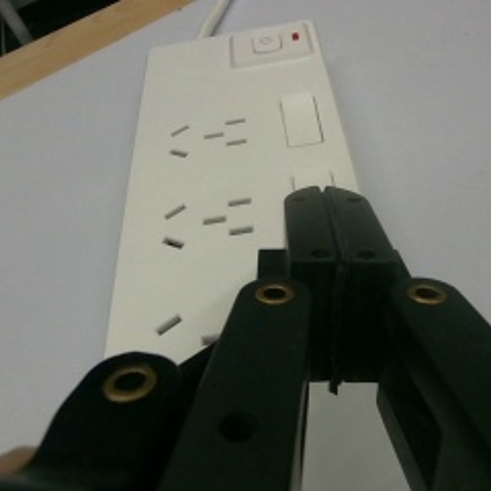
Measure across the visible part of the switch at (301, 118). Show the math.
Real span ≈ 1.3 cm
Edge pixels: (285, 122), (318, 116)
Apparent span = √((318 − 285)² + (122 − 116)²) = 34 px
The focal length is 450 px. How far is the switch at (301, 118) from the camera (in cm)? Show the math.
Depth = focal length × real span / apparent span = 450 × 1.3 / 34 = 17.2 cm
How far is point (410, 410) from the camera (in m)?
0.077
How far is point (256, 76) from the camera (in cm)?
20.2
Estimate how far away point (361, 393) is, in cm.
13.0
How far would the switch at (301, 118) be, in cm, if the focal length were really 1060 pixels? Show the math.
Depth = focal length × real span / apparent span = 1060 × 1.3 / 34 = 40.5 cm
